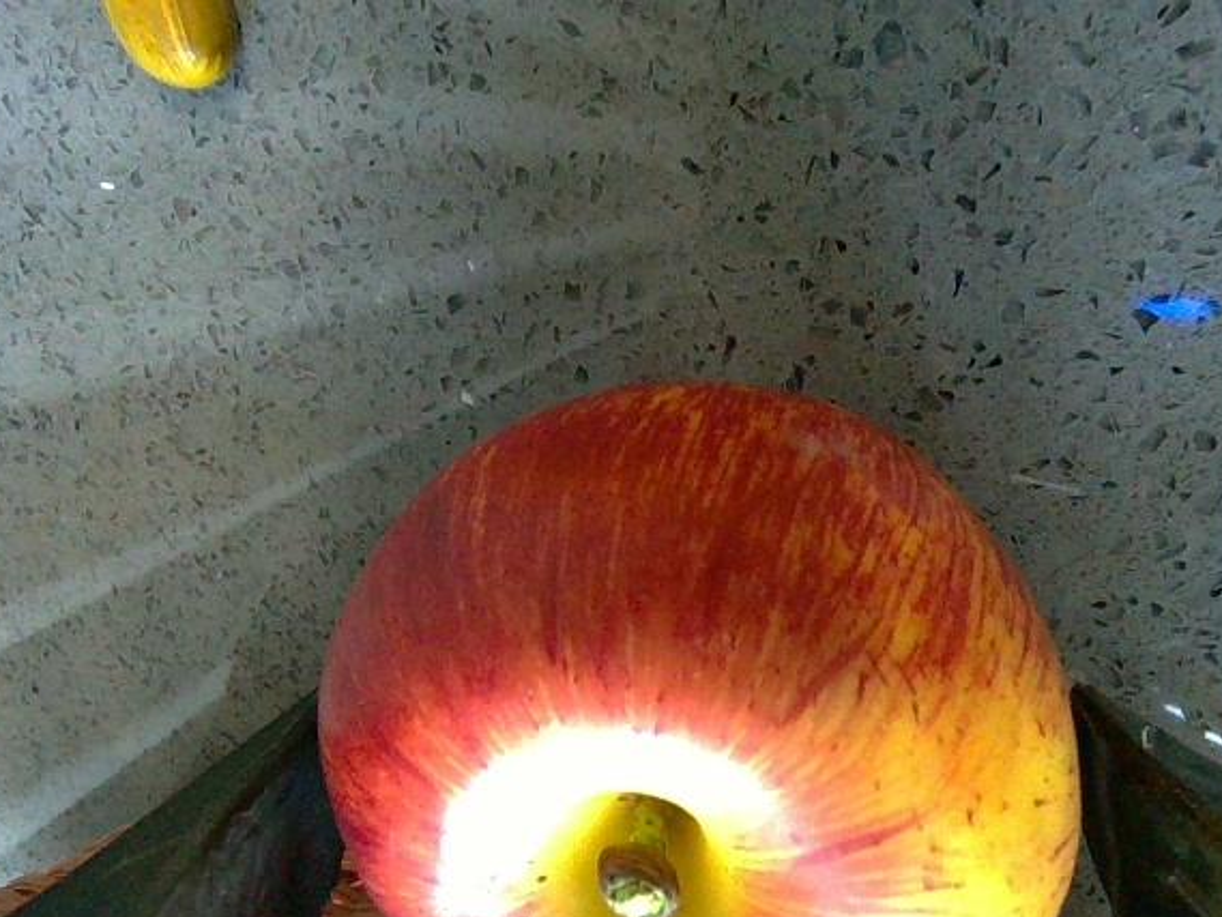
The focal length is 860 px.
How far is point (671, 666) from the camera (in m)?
0.062
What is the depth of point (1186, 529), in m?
0.104
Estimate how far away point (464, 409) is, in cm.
13.2
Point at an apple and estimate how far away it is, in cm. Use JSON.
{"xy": [699, 731], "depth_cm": 6.2}
